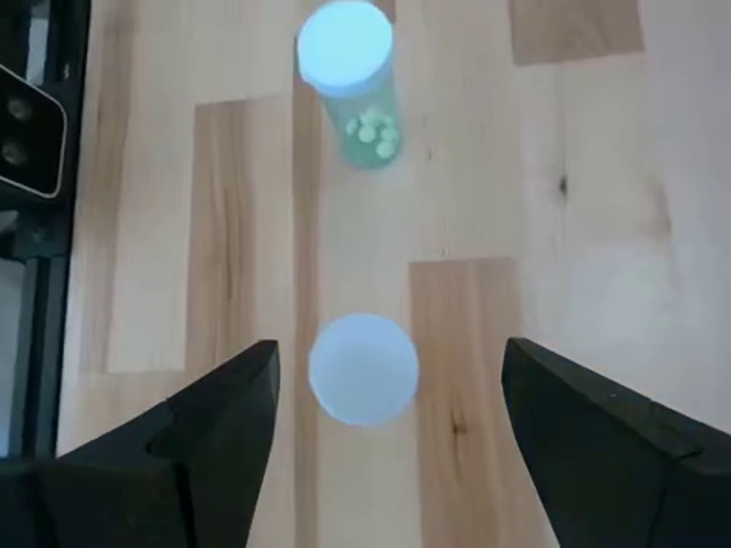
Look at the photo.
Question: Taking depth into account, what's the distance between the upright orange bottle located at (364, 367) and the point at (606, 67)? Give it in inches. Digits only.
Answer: 5.8

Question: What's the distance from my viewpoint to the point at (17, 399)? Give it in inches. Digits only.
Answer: 7.6

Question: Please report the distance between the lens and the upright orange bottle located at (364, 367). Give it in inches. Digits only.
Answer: 4.6

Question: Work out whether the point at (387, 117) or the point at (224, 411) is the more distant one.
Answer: point at (387, 117)

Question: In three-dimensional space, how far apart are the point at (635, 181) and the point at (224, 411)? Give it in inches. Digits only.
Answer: 6.4

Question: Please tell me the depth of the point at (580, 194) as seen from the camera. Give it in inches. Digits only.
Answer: 6.9

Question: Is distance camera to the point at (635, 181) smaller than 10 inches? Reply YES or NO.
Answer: YES.

